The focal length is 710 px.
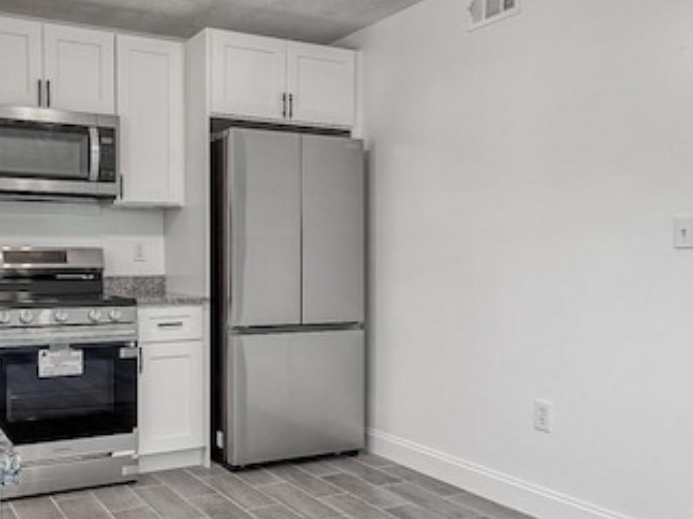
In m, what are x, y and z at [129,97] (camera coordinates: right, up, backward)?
(-1.16, 0.87, -3.66)

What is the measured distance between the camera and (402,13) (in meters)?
3.91

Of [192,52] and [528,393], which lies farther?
[192,52]

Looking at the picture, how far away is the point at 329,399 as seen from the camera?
12.7 ft

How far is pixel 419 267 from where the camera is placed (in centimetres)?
378

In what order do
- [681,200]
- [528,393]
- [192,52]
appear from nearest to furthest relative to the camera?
1. [681,200]
2. [528,393]
3. [192,52]

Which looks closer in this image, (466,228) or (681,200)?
(681,200)

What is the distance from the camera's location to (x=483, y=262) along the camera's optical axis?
3.42 m

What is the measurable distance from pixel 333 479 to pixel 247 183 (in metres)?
1.55

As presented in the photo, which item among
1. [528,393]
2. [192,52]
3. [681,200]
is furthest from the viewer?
[192,52]

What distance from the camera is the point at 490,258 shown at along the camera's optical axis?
11.1 feet

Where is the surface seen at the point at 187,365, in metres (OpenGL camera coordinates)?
(-0.84, -0.56, -3.63)

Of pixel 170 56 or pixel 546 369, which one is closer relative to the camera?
pixel 546 369

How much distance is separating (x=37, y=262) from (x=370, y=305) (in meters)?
1.85

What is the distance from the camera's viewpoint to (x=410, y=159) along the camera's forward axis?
12.6 ft

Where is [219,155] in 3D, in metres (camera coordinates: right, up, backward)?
(-0.68, 0.55, -3.69)

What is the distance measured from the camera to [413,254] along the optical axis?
12.5ft

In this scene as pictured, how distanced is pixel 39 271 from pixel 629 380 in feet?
9.14

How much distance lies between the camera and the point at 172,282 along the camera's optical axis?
158 inches

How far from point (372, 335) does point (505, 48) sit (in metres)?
1.65

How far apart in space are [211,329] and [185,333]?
7.3 inches

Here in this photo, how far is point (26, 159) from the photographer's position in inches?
129

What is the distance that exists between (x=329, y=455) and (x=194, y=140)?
188cm
